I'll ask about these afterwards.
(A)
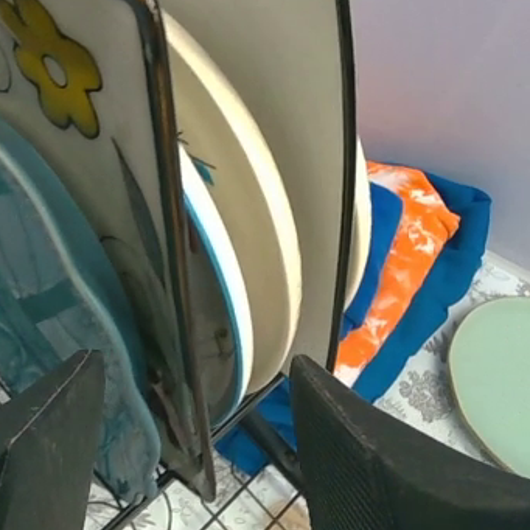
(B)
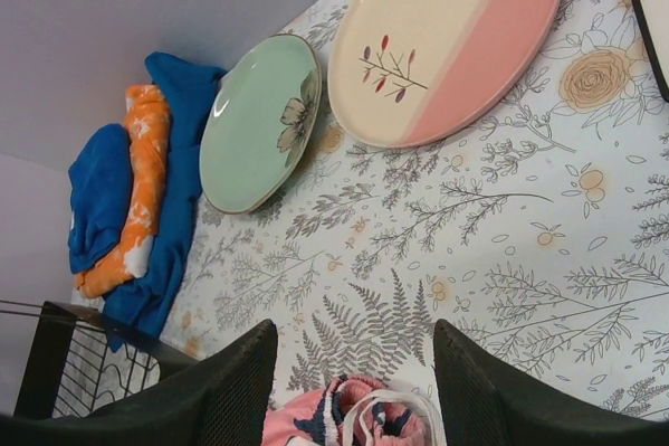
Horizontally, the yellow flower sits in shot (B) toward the right.
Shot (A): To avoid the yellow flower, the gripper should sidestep right.
